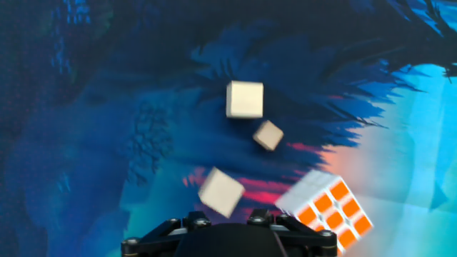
Input: Teleop here, how wide is the small pale wooden block at pixel (268, 135) so I can set the jaws?
Output: 0.023 m
Input: Does the small pale cube at pixel (221, 192) have a width larger than 0.049 m?
Output: no
